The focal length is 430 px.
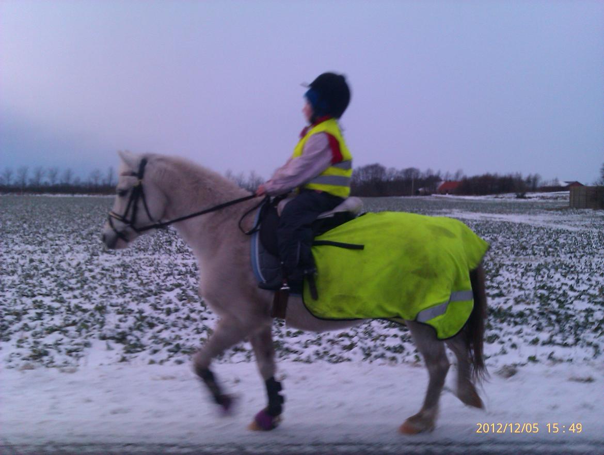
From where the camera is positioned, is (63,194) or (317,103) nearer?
(317,103)

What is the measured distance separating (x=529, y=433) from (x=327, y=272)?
86.7 inches

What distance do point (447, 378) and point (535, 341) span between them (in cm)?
176

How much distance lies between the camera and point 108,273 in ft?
33.8

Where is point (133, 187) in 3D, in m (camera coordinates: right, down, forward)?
(-1.45, -0.34, 3.75)

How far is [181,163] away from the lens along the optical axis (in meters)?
3.84

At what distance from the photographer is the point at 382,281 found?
3.35 meters

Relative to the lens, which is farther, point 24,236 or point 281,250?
point 24,236

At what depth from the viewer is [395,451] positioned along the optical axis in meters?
3.36

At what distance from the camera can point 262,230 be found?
139 inches

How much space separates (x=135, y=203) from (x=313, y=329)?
73.8 inches

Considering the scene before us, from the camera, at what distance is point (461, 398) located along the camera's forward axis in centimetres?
387

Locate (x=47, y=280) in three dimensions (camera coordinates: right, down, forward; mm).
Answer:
(-5434, 1136, 9289)

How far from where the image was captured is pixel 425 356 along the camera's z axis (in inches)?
141

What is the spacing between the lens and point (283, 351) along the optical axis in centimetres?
565

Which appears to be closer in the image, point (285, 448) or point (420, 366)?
point (285, 448)

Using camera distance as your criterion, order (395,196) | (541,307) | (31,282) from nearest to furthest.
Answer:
(541,307), (31,282), (395,196)

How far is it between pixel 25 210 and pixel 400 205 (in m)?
32.4

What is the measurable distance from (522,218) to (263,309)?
31.1m

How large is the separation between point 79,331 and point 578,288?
9065 mm

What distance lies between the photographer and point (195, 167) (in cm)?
388

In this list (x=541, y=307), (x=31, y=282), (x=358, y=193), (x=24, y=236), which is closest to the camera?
(x=541, y=307)

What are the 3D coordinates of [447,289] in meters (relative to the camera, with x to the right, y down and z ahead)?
(1.14, 0.49, 3.41)
